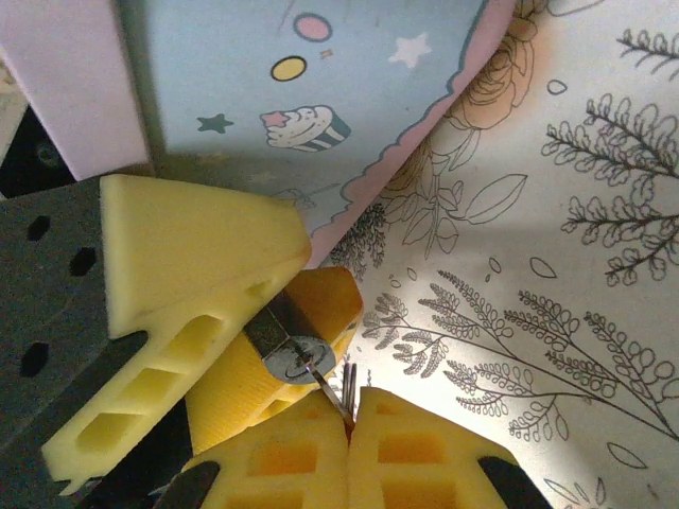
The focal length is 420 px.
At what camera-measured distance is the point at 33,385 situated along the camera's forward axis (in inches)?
2.54

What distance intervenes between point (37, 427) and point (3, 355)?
14 millimetres

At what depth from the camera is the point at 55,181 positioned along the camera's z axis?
13.3 cm

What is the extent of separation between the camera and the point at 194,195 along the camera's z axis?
82 millimetres

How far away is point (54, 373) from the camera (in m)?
0.06

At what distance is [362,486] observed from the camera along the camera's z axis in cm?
5.7

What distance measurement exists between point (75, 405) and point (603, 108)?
10.4 centimetres

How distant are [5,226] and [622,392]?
0.12 metres

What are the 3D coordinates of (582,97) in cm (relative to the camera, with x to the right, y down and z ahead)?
(4.6, -3.0, 7.8)

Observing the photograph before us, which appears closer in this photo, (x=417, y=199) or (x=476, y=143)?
(x=476, y=143)

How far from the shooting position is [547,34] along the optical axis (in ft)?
0.28

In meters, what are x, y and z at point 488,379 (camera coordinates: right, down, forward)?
(0.036, 0.031, 0.103)

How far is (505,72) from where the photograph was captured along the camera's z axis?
9.4cm

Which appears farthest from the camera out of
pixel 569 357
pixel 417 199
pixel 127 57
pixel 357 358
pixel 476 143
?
pixel 357 358

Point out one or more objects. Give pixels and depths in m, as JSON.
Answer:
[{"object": "padlock", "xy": [274, 332], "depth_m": 0.086}, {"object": "pale blue tin", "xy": [319, 86], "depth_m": 0.076}, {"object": "key", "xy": [331, 391], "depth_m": 0.087}]

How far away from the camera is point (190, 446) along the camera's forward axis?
109 millimetres

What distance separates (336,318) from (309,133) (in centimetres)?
4.8
